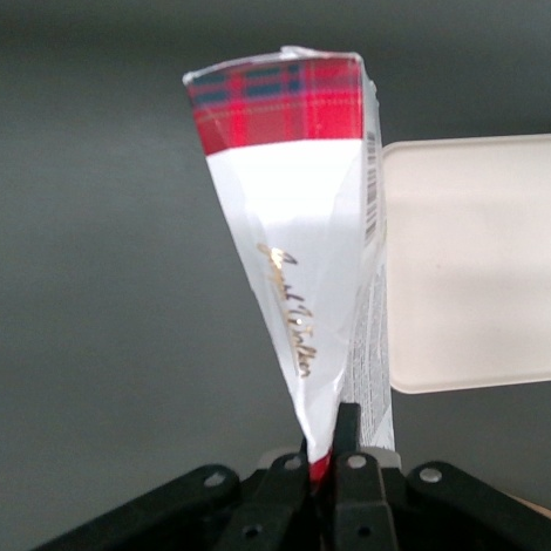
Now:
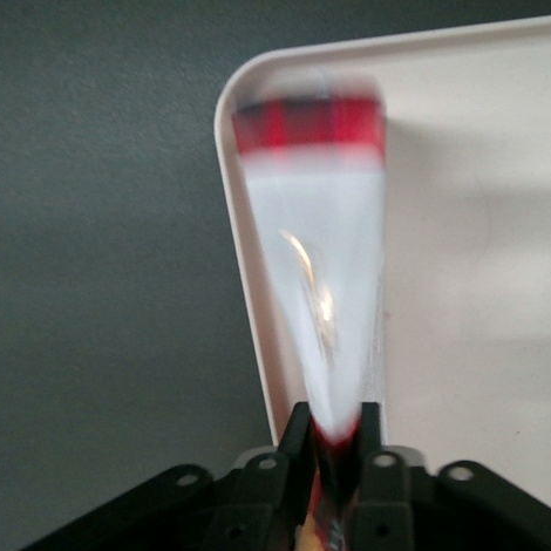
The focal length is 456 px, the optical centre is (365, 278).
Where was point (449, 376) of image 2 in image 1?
[462, 298]
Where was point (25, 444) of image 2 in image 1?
[231, 337]
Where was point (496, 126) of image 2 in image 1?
[487, 178]
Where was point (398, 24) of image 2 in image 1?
[446, 132]
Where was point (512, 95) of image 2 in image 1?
[494, 165]
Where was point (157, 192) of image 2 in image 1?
hidden
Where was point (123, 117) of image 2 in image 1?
hidden
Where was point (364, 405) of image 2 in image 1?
on the gripper
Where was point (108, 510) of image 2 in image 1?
on the gripper
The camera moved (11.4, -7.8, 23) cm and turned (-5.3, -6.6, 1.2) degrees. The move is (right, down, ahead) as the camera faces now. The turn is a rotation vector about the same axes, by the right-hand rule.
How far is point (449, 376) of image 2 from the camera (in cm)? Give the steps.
Match in image 1: (462, 298)
Lens distortion: small
Corrected for the turn = (462, 298) rotated by (5.3, 6.6, -1.2) degrees = (519, 253)
Shift in y = 253 - 376 = -123 px
Pixels from centre = 253 - 278 = -25 px
Depth = (focal length * move down - pixels from centre * move ahead) / shift = (456 * (-7.8) - (-25) * 23) / (-123) = (-3556.8 - (-575)) / (-123) = -2981.8 / (-123) = 24.2 cm
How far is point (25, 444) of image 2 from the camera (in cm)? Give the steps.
Match in image 1: (231, 337)
Lens distortion: small
Corrected for the turn = (231, 337) rotated by (5.3, 6.6, -1.2) degrees = (288, 296)
Shift in x = 288 - 25 = 263 px
Pixels from centre = 288 - 365 = -77 px
Depth = (focal length * move right - pixels from centre * move ahead) / shift = (456 * 11.4 - (-77) * 23) / 263 = (5198.4 - (-1771)) / 263 = 6969.4 / 263 = 26.5 cm
